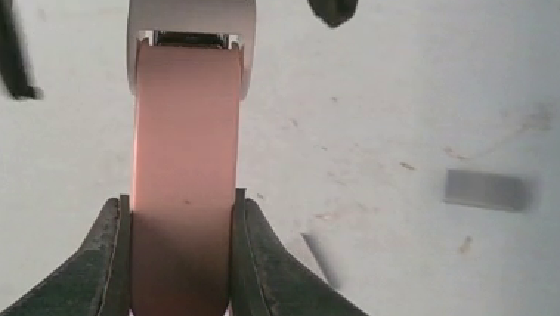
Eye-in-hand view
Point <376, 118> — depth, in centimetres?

27.6 cm

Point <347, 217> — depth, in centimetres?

27.1 cm

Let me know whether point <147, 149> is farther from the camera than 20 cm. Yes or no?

no

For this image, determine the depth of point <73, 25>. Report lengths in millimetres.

326 mm

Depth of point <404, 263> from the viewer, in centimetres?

26.1 cm

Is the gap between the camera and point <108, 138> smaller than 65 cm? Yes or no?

yes

